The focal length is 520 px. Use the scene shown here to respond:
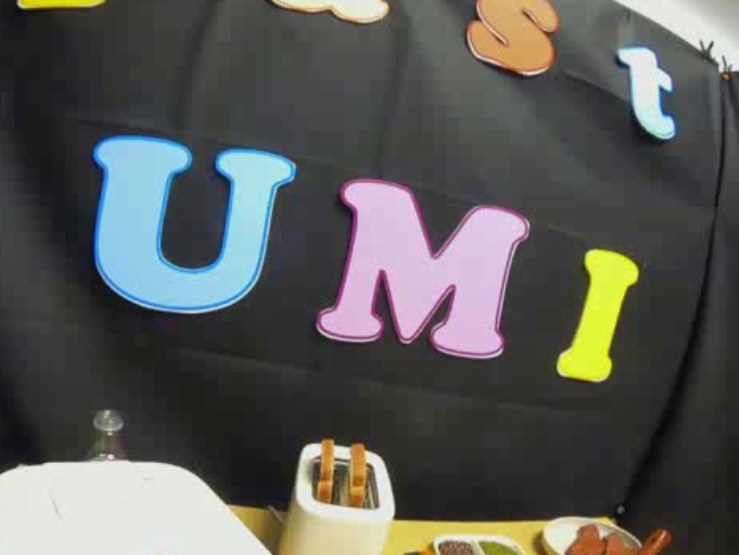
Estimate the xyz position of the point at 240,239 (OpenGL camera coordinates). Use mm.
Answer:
(-203, 72, -791)

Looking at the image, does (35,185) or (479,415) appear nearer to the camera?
(35,185)

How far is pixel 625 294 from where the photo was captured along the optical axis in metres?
0.967

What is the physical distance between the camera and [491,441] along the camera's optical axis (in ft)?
2.987

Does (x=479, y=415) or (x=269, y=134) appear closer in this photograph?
(x=269, y=134)

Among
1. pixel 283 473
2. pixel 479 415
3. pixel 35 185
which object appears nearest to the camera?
pixel 35 185

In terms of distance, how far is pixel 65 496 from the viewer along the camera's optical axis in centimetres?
36.8

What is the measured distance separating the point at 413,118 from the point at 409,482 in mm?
739

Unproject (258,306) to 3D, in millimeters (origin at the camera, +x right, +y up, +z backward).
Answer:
(-178, -51, -800)

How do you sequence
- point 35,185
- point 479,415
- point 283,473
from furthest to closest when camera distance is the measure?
1. point 479,415
2. point 283,473
3. point 35,185

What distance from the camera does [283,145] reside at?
2.647ft

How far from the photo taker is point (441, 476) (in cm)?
88.5

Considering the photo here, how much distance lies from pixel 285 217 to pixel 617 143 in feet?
2.288

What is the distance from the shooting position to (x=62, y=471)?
0.416m

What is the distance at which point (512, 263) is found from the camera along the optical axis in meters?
0.907

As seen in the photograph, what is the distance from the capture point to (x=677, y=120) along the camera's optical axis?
0.952 metres

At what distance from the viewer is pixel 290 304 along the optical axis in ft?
2.672

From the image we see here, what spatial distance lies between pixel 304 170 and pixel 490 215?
13.32 inches

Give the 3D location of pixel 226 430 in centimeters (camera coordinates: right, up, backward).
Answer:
(-23.5, -28.9, -78.7)

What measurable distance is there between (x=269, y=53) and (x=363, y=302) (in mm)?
517

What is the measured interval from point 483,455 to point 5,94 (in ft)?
3.808

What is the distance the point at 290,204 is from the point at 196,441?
0.476 metres
